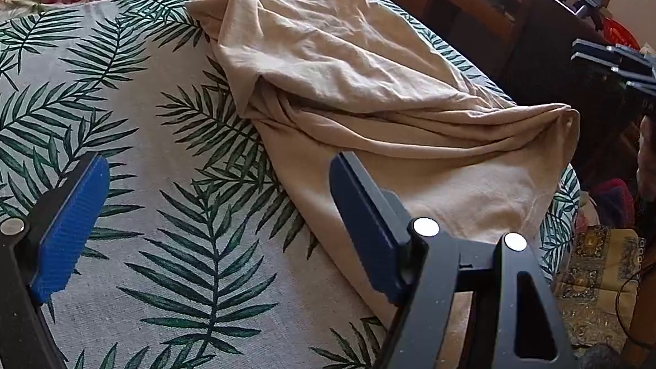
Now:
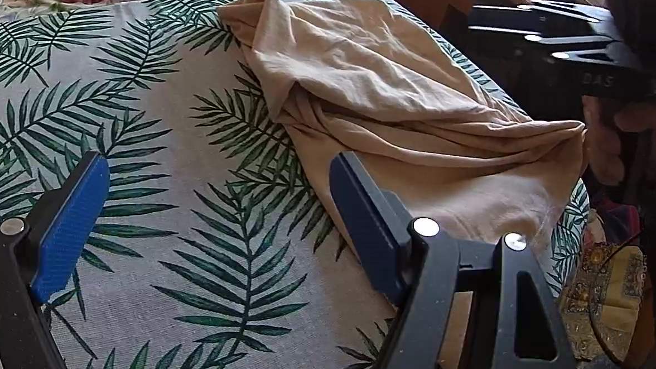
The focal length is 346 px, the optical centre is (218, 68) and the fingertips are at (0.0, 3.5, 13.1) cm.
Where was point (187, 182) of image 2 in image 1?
[153, 182]
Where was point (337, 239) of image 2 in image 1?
[308, 237]
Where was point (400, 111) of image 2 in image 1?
[373, 102]
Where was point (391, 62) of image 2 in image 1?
[364, 51]
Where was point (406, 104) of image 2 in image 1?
[379, 94]
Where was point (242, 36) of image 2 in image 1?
[210, 30]
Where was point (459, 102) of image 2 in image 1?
[437, 90]
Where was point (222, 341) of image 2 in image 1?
[190, 343]
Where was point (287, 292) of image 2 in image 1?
[256, 293]
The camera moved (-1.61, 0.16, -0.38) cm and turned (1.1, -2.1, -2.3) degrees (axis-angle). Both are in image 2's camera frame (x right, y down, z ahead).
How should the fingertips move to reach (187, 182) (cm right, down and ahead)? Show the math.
In image 1: (153, 182)
Lens distortion: too large to triangulate
Depth by eye ~ 20.3 cm
Right of the camera ~ -1.9 cm
Down from the camera ~ 6.9 cm
Offset = (right, down, depth) - fingertips = (-1.9, 6.9, 20.3) - (0.0, 3.5, 13.1) = (-1.9, 3.4, 7.2) cm
Between the fingers? no
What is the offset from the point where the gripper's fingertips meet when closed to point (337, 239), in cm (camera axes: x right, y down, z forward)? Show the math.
In image 1: (308, 237)
Lens distortion: too large to triangulate
Depth by eye ~ 17.9 cm
Right of the camera ~ 7.1 cm
Down from the camera ~ 10.1 cm
Offset = (right, down, depth) - fingertips = (7.1, 10.1, 17.9) - (0.0, 3.5, 13.1) = (7.1, 6.6, 4.8) cm
Between the fingers? no
